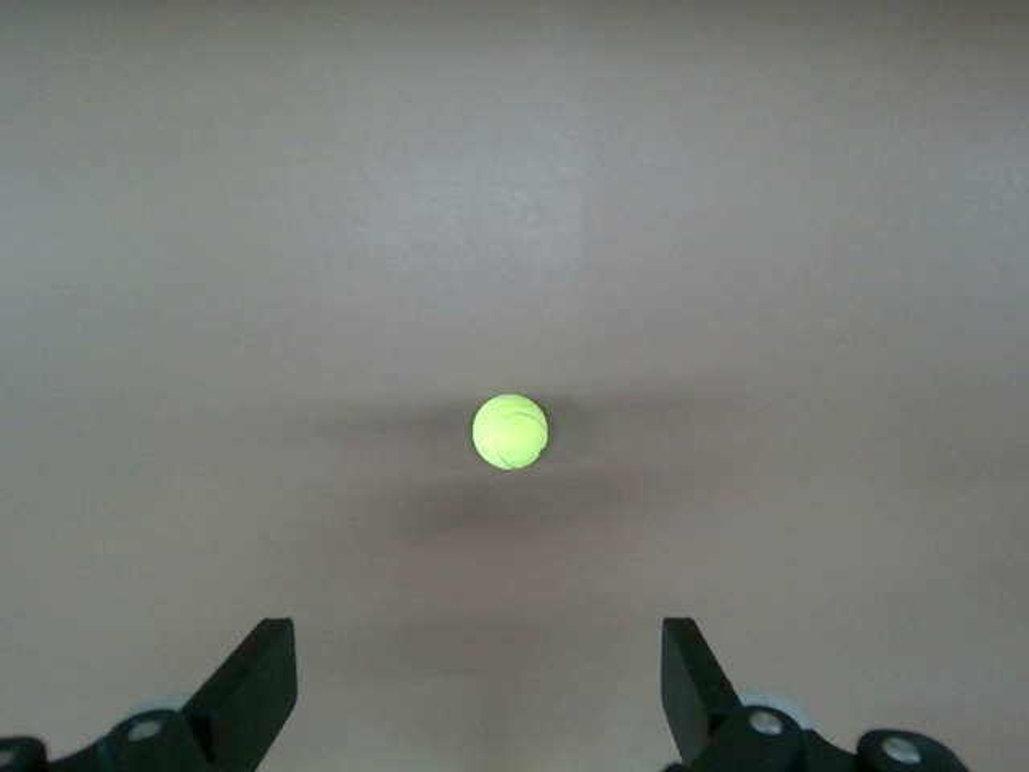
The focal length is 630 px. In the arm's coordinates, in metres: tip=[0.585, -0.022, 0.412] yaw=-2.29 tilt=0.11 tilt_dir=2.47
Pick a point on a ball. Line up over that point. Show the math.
Ball: pixel (508, 427)
Going straight down, the gripper lands at: (505, 369)
Gap right in the image ≈ 0.002 m
Gap up in the image ≈ -0.041 m
Image right, in the arm's axes = (cos(yaw), sin(yaw)) = (cos(-2.29), sin(-2.29)) = (-0.659, -0.752)
Image up, in the arm's axes = (-sin(yaw), cos(yaw)) = (0.752, -0.659)
Move = gap right × image right + gap up × image up = 0.002 × (-0.659, -0.752) + (-0.041) × (0.752, -0.659) = (-0.032, 0.026) m
New position = tip + move = (0.585, -0.022) + (-0.032, 0.026) = (0.553, 0.004) m
Length of the move = √((-0.032)² + 0.026²) = 0.041 m
Lined up before moving (within 0.02 m)? 0.041 ≥ 0.02, so no
